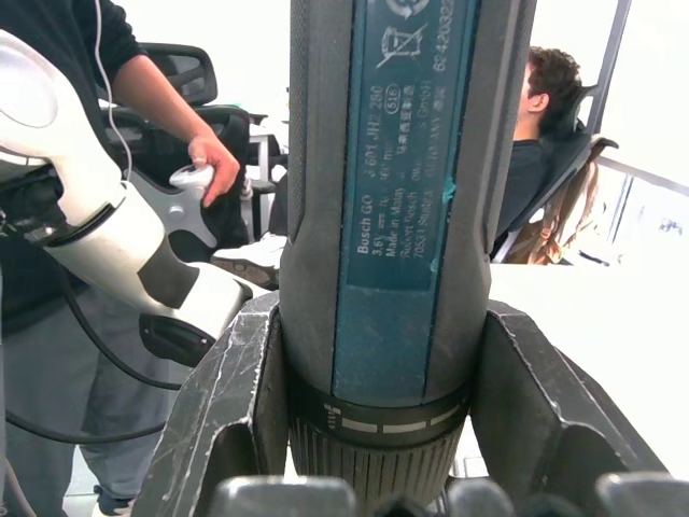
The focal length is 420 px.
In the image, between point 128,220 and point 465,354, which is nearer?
point 465,354

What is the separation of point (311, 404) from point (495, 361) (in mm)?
33

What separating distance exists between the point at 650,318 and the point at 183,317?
0.55 m

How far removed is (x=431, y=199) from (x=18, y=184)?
235mm

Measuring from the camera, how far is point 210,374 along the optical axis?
0.06 meters

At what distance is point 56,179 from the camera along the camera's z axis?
22.1cm

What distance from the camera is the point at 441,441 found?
0.258 feet

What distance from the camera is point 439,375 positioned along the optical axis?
0.07 m

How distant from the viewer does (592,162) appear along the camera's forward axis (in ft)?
3.69

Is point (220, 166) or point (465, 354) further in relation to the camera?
point (220, 166)

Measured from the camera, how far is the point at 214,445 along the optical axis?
55 millimetres

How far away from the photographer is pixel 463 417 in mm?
82

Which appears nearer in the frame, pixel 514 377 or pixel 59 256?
pixel 514 377

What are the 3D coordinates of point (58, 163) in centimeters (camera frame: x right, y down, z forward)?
(-15.0, -4.9, 21.8)

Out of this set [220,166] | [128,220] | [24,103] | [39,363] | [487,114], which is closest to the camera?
[487,114]

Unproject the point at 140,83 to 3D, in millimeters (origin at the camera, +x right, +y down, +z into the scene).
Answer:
(-350, -297, 713)

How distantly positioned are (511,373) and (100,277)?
265mm

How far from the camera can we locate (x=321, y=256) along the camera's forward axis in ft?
0.21

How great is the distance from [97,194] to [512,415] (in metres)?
0.25

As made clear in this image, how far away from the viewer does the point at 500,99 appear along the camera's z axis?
59 millimetres

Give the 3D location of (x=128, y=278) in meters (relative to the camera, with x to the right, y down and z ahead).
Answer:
(-0.138, 0.014, 0.267)

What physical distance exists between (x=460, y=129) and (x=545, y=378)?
0.125 feet

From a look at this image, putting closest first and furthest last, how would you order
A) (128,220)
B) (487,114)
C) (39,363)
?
(487,114)
(128,220)
(39,363)
